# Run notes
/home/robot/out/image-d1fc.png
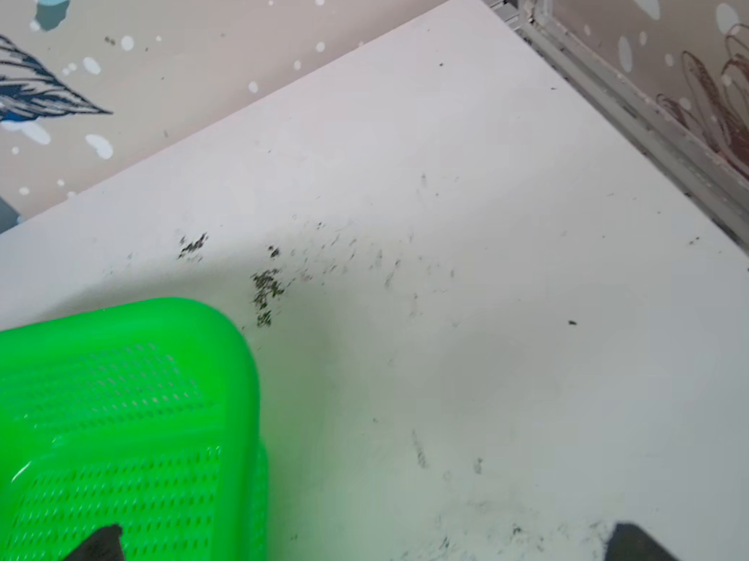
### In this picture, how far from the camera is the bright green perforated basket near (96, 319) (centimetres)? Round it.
27

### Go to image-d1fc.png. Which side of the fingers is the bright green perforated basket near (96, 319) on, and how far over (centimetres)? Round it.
left by 15

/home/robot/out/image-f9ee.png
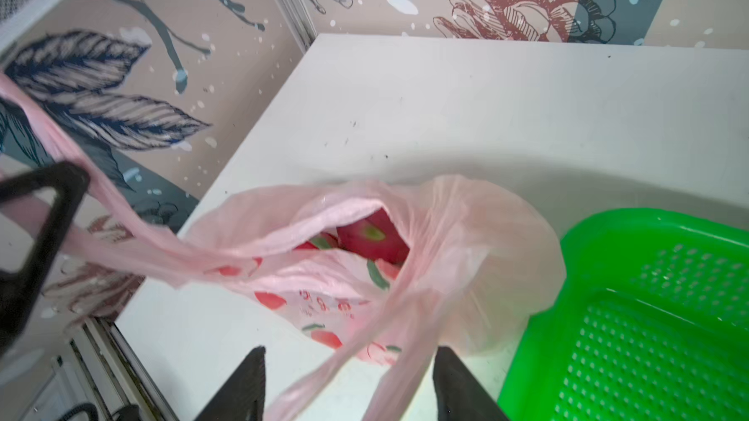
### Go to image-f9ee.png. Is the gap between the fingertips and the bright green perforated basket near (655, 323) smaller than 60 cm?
Yes

